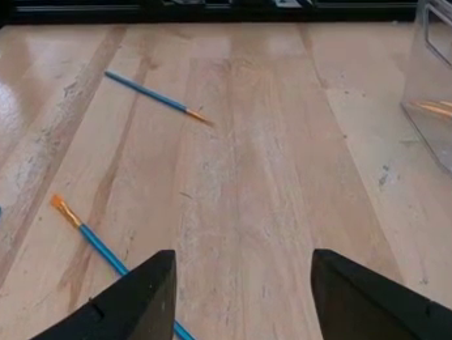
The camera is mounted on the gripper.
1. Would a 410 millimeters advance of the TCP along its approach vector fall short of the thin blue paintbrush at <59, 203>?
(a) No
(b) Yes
(a)
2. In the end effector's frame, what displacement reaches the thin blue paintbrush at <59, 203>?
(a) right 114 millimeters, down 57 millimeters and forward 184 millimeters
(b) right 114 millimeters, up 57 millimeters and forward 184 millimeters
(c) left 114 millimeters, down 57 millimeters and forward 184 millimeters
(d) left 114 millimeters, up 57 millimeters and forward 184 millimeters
(c)
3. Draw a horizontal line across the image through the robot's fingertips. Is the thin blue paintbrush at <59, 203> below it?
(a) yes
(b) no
(b)
